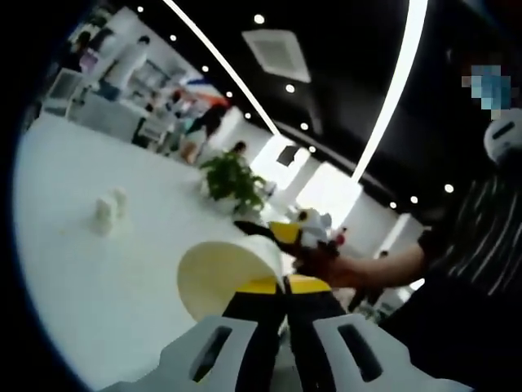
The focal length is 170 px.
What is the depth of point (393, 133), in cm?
248.0
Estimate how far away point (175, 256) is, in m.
0.379
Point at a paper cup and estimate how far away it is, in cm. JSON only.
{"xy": [214, 269], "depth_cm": 10.5}
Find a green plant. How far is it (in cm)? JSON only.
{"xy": [231, 179], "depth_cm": 76.5}
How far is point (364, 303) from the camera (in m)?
2.056
